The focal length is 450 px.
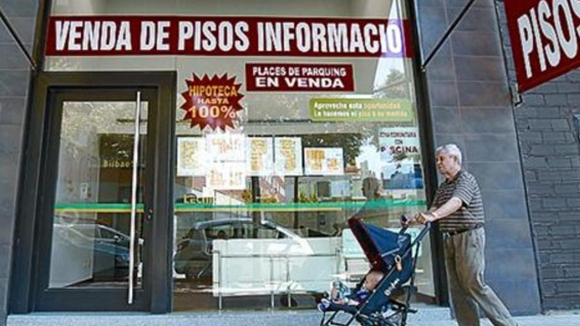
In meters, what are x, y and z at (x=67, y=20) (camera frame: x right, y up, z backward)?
(-2.13, 1.37, -4.27)

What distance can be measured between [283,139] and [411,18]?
1.95 metres

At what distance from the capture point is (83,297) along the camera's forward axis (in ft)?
12.8

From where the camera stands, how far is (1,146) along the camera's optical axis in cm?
386

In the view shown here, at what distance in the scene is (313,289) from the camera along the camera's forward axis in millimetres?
4412

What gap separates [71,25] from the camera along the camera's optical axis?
426 cm

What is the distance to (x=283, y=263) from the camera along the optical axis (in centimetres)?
453

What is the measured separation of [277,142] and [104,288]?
7.99 ft

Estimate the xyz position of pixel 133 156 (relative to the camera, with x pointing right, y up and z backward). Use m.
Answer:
(-1.46, 0.06, -4.19)

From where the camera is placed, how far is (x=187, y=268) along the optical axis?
166 inches

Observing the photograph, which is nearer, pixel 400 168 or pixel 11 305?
pixel 11 305

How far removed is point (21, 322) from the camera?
3.65 metres

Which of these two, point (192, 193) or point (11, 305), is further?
point (192, 193)

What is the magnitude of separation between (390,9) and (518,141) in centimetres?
184

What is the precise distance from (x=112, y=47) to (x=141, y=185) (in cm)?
134

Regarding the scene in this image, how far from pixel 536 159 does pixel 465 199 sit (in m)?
1.78

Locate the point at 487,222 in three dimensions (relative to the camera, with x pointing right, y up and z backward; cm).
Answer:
(178, -54, -411)

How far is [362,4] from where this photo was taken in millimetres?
4912

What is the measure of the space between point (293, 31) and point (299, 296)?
2571 millimetres

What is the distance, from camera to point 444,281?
4.07m
